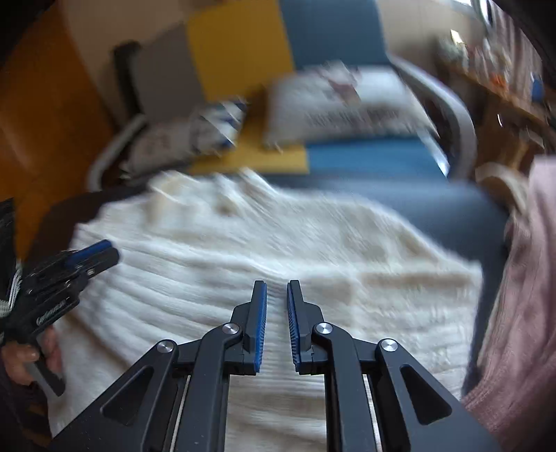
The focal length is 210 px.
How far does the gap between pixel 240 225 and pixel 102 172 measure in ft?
2.714

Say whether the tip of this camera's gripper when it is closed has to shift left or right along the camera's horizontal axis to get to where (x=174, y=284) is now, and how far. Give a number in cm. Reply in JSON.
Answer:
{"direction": "left", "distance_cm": 8.1}

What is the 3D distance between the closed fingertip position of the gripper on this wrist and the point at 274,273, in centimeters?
1.6

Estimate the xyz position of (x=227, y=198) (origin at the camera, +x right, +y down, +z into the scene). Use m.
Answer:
(-0.047, -0.034, 0.207)

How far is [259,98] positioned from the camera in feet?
2.404

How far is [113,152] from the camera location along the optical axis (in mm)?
669

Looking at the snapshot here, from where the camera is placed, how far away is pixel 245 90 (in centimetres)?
71.3

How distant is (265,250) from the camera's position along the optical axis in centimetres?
16.8

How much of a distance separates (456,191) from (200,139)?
65.3cm

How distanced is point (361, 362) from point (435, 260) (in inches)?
4.20

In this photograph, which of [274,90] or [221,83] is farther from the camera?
[221,83]

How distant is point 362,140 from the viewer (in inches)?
21.08

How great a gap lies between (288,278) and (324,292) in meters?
0.025

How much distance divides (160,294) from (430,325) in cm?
19.9

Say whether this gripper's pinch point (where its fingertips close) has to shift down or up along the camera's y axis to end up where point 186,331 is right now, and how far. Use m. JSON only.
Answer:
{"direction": "down", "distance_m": 0.034}

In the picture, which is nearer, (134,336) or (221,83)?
(134,336)

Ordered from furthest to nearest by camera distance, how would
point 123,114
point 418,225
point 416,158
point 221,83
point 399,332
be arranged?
point 123,114
point 221,83
point 416,158
point 418,225
point 399,332

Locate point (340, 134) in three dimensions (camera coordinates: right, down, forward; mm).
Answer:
(188, -278, 541)

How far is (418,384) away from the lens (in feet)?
0.146

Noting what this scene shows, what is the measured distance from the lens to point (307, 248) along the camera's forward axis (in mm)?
161

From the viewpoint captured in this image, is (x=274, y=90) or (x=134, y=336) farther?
(x=274, y=90)

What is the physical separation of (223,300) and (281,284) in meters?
0.041

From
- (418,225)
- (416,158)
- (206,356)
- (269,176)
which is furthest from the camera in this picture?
(416,158)

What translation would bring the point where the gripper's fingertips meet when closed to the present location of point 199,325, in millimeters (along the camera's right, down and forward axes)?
(-53, 28, 3)

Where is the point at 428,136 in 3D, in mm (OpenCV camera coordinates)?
(494, -308, 501)

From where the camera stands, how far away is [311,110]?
0.533 meters

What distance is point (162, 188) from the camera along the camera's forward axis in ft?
0.727
